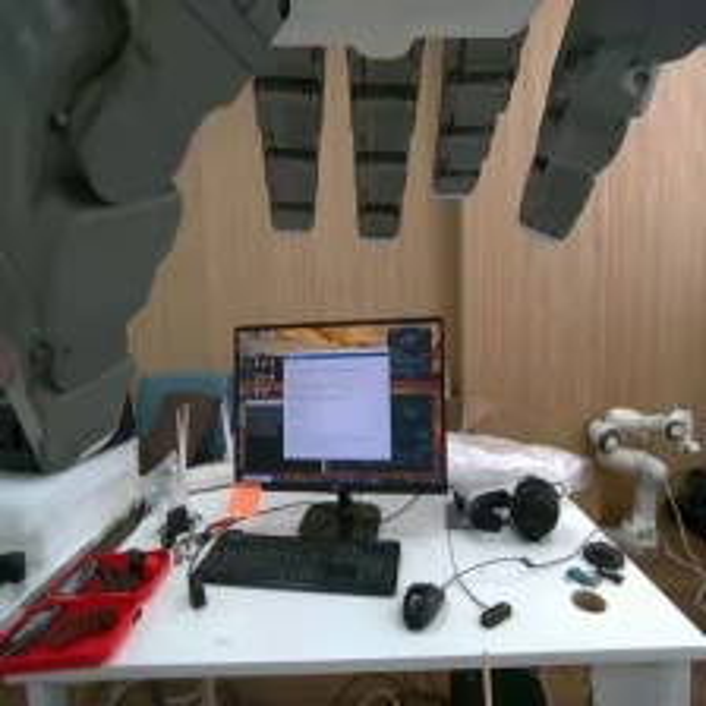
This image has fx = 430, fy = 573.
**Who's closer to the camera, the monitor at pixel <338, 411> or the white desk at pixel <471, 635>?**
The white desk is the nearer one.

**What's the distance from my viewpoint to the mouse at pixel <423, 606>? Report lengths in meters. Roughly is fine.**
It's roughly 0.77 m from the lens.

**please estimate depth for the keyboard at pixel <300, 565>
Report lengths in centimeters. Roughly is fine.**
Depth: 92 cm.

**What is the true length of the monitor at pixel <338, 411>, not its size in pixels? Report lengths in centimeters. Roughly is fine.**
It's about 51 cm long.

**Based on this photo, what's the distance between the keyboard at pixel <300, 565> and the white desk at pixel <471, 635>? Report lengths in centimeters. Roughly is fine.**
That's roughly 36 cm.

